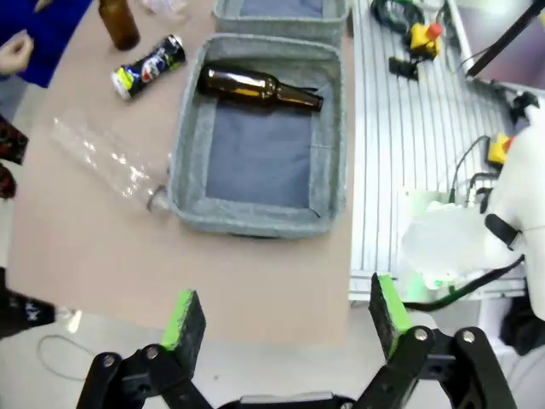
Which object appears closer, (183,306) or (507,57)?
(183,306)

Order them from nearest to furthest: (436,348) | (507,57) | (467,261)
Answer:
(436,348)
(467,261)
(507,57)

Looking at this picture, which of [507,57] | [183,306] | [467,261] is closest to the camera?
[183,306]

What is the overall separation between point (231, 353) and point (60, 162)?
3.352ft

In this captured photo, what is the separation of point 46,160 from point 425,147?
30.98 inches

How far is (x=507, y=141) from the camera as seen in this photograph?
59.5cm

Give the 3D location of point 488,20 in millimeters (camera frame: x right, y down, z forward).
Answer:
(683, -598, 666)

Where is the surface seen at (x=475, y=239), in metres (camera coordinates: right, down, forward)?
(0.310, 0.047, 0.400)

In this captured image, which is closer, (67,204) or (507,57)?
(67,204)

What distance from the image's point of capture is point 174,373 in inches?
3.33

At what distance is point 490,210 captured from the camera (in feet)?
1.19

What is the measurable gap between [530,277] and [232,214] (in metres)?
0.43

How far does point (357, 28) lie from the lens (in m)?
0.70

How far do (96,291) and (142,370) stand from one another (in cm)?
40.3

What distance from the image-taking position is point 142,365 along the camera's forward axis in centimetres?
9.1

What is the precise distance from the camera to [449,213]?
1.619 feet

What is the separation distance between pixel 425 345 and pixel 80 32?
753 mm

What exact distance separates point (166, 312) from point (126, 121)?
31.5cm

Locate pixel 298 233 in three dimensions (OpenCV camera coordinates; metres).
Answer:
(0.033, 0.032, 0.392)

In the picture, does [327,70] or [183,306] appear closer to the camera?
[183,306]

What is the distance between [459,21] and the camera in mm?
693

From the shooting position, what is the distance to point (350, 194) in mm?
475

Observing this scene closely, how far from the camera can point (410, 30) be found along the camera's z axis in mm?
695
